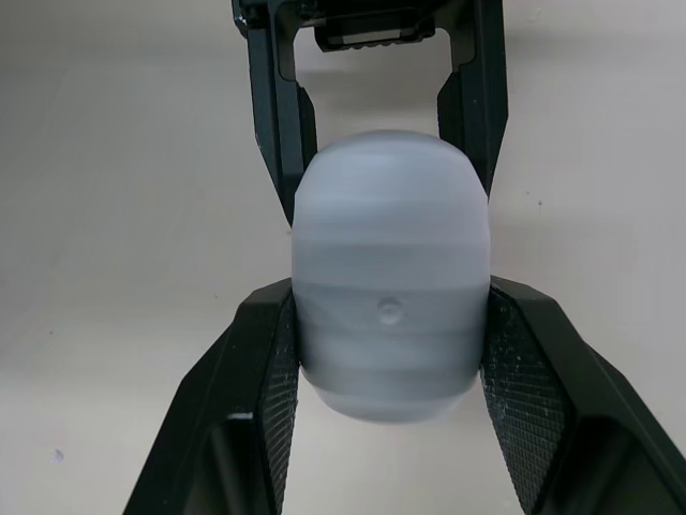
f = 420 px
Quick one: depth of pixel [266, 41]? -> Seen from the camera, pixel [266, 41] lies at a depth of 12.0 cm.
I want the one farther from the camera, pixel [545, 315] or pixel [482, 77]. -> Of pixel [545, 315] and pixel [482, 77], the one farther from the camera is pixel [482, 77].
Compute the depth of pixel [431, 199] in camera coordinates. -> Pixel [431, 199] sits 7.8 cm from the camera.
Where along the depth axis is pixel [470, 328], counting from the camera? -> Pixel [470, 328] has a depth from the camera of 8.2 cm.
What's the 3D distance pixel [545, 315] to pixel [431, 199]? -> The real-world distance between pixel [545, 315] and pixel [431, 199] is approximately 2.8 cm.
Depth to pixel [509, 458], please. -> From where the picture was taken, pixel [509, 458] is about 7.5 cm away.
